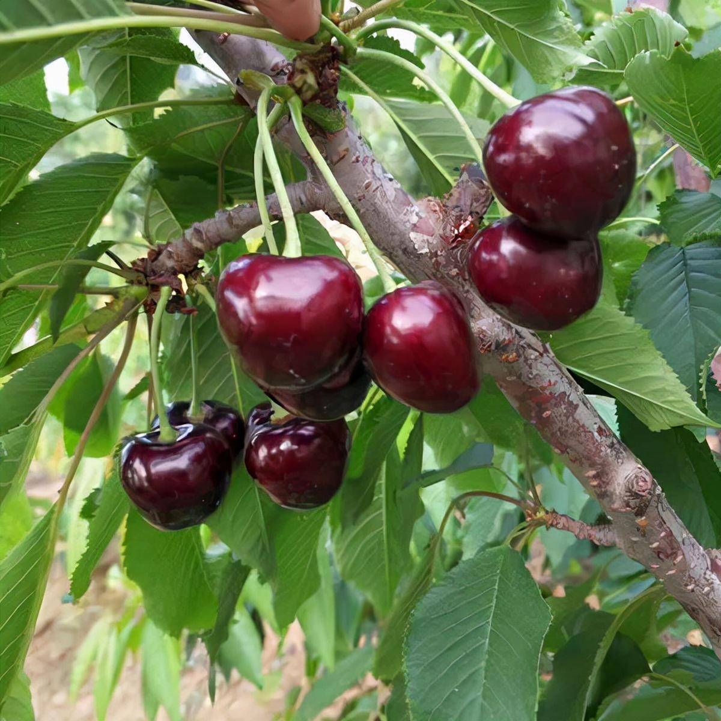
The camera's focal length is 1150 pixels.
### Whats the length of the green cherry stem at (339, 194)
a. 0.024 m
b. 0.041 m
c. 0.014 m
b. 0.041 m

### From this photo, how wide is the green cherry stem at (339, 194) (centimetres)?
0.2 cm.

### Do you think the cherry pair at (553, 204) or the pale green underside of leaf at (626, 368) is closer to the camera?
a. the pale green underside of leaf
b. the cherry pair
b. the cherry pair

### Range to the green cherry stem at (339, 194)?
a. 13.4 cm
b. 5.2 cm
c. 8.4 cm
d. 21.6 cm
d. 21.6 cm

